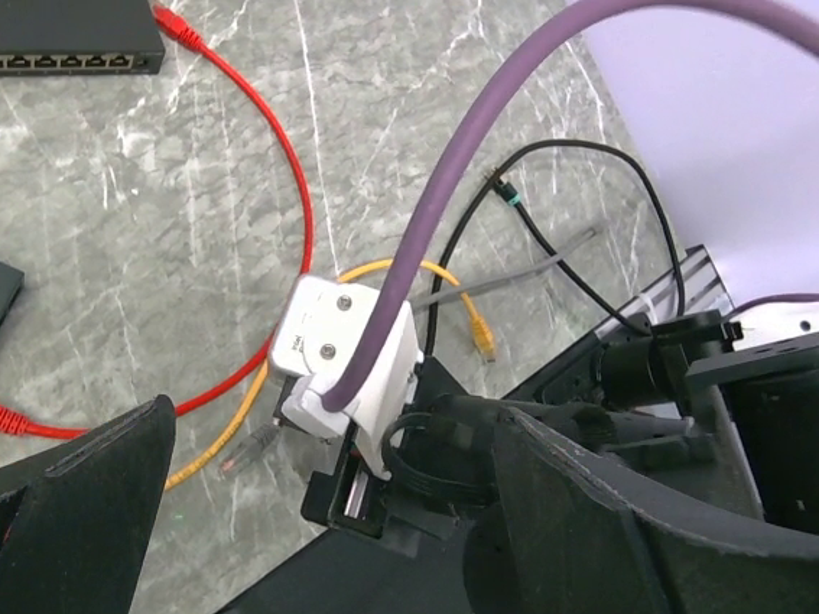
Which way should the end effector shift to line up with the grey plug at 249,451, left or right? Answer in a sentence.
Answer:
I'm going with left.
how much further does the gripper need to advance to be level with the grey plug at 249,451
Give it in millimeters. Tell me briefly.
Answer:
Estimated 99 millimeters.
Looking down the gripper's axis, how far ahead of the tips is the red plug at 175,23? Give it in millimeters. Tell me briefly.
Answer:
The red plug at 175,23: 341 millimeters.
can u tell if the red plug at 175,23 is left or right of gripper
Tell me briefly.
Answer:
Going by the photo, left.
